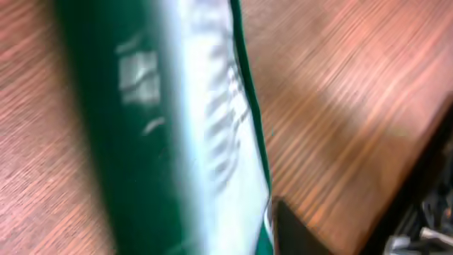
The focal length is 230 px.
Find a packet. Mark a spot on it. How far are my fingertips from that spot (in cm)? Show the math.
Where the fingertips would meet: at (224, 209), depth ≈ 9.5 cm
Packet: at (178, 120), depth ≈ 15.4 cm
Forward = object depth − fingertip depth = 15.4 − 9.5 = 5.9 cm
Right of the fingertips ≈ -3.2 cm
Down from the fingertips ≈ -3.8 cm
Distance = √(forward² + right² + down²) = √(5.9² + (-3.2)² + (-3.8)²) = 7.7 cm
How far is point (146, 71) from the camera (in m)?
0.14
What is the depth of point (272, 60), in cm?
17.5
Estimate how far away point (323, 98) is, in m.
0.20
